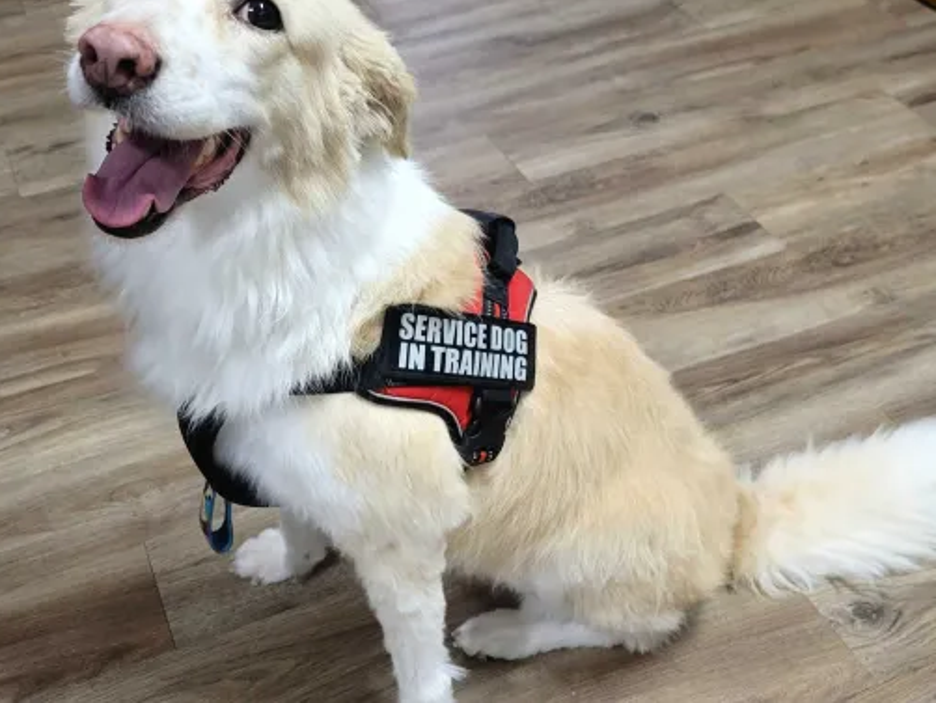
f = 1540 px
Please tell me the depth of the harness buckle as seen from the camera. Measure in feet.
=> 4.1 ft
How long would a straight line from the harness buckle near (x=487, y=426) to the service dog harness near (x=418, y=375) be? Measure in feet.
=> 0.3 ft
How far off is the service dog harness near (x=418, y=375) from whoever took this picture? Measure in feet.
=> 4.0 ft
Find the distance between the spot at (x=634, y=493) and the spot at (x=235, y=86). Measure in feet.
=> 1.6 ft
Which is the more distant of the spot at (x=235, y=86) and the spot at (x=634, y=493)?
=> the spot at (x=634, y=493)
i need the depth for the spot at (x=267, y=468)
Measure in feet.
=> 4.1 ft
